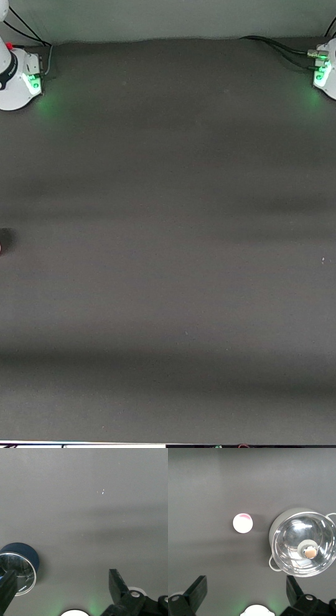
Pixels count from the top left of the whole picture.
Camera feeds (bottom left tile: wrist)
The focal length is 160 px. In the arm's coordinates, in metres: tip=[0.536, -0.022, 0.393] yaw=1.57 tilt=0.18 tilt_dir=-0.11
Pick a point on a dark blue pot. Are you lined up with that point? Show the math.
Dark blue pot: at (20, 552)
Spot straight below the gripper: (72, 507)
Error right in the picture ≈ -0.179 m
Error up in the picture ≈ -0.144 m
Picture right, in the arm's axes = (cos(yaw), sin(yaw)) = (cos(1.57), sin(1.57)) = (0.001, 1.000)
Picture up, in the arm's axes = (-sin(yaw), cos(yaw)) = (-1.000, 0.001)
Move = error right × picture right + error up × picture up = -0.179 × (0.001, 1.000) + (-0.144) × (-1.000, 0.001) = (0.144, -0.179) m
Target = tip + move = (0.536, -0.022) + (0.144, -0.179) = (0.680, -0.201) m
Length of the move = √(0.144² + (-0.179)²) = 0.230 m
Lined up (within 0.02 m)? 0.230 ≥ 0.02, so no
